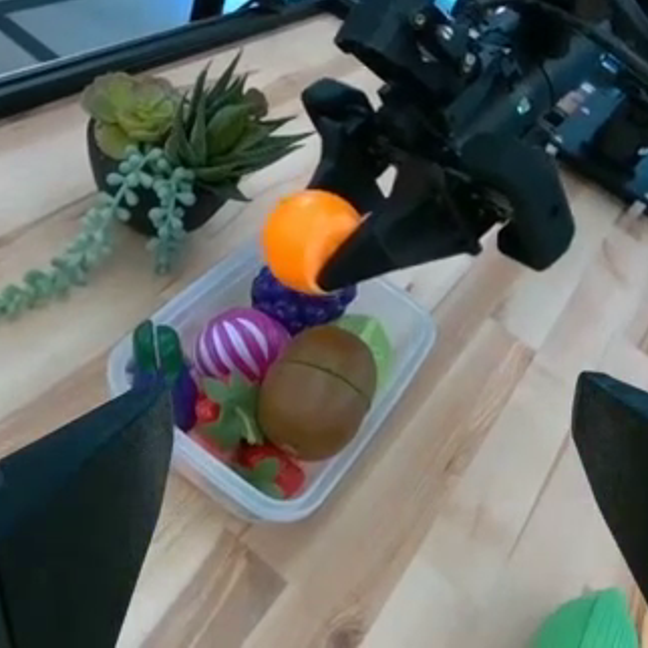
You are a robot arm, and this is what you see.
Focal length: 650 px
**Question:** How far must I translate sideways so my jaws align with the tupperware at pixel x=399, y=351? Roughly is fine. Reply in plain English.
**Answer:** Centering the tool tip on the tupperware at pixel x=399, y=351 calls for a sideways translation of 43 mm right.

**Question:** How far must I translate sideways so my jaws align with the leafy green plant at pixel x=174, y=145? Roughly is fine. Reply in plain English.
**Answer:** Centering the tool tip on the leafy green plant at pixel x=174, y=145 calls for a sideways translation of 93 mm left.

**Question:** The tupperware at pixel x=399, y=351 — depth? Roughly is fine. Reply in plain English.
**Answer:** In this image, the depth of the tupperware at pixel x=399, y=351 is roughly 396 mm.

